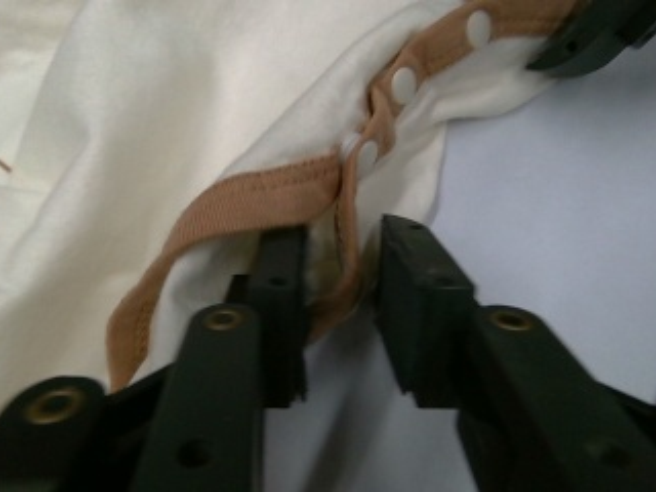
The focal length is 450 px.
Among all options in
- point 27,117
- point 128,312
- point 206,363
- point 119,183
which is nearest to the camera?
point 206,363

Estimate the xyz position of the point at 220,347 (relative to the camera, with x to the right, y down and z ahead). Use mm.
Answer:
(-16, 15, 66)

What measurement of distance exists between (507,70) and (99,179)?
113 mm

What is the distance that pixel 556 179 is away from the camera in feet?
0.423

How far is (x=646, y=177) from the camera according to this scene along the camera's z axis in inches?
5.08

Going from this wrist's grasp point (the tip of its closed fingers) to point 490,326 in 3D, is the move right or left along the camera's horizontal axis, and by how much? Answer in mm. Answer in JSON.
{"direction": "right", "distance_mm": 22}

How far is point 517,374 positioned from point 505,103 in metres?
0.088

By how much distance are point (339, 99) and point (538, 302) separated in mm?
70

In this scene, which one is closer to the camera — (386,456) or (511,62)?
(386,456)

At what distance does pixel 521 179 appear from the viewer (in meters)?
0.129

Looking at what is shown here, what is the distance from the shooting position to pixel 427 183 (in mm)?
126

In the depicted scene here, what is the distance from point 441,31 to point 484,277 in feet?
0.200

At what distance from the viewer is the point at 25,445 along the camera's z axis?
50 millimetres

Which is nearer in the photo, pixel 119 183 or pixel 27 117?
pixel 119 183

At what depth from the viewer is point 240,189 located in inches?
3.74

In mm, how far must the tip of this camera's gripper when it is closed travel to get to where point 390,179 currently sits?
31

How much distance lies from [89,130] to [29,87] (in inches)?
2.42

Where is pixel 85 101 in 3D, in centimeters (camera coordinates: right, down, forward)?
(-6.8, -4.1, 12.1)

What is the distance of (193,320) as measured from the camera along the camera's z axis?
7.2 cm

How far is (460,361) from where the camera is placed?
0.076 metres

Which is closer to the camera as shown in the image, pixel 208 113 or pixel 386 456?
pixel 386 456

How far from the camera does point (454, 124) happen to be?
0.129 metres

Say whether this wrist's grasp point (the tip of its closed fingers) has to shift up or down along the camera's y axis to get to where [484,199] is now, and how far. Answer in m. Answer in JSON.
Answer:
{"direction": "up", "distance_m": 0.020}

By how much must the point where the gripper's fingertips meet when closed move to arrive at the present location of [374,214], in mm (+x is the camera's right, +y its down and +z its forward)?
(7, -16, 5)

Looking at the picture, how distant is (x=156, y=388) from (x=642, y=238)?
0.409 feet

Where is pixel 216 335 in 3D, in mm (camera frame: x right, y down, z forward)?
(-18, 14, 69)

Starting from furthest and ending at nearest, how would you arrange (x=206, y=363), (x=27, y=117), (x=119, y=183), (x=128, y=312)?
(x=27, y=117), (x=119, y=183), (x=128, y=312), (x=206, y=363)
